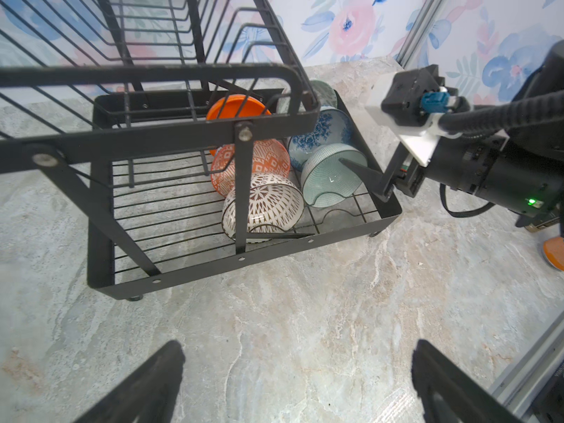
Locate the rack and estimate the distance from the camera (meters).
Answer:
(258,256), 0.340 meters

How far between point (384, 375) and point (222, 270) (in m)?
0.260

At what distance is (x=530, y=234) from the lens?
47.3cm

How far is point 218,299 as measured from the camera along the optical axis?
32.9cm

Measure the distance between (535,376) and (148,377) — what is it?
54.5 centimetres

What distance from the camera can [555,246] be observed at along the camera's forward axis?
0.428 meters

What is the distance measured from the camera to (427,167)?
0.247 meters

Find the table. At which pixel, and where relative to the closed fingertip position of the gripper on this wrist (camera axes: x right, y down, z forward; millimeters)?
(295, 311), offset (14, 81, 242)

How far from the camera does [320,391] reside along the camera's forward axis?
0.962 feet

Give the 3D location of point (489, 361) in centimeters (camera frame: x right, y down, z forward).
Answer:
(32.0, 21.6, 33.9)

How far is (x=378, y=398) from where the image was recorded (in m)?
0.297

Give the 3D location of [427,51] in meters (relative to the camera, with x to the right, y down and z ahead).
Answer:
(0.435, -0.444, 0.685)

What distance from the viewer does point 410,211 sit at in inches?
17.75

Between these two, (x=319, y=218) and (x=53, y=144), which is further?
(x=319, y=218)

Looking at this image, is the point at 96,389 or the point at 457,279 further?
the point at 457,279

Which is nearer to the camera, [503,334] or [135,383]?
[135,383]

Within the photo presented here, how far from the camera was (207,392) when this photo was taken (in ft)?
0.916

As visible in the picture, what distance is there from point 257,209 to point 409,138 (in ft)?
0.734

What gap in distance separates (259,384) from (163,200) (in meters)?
0.282
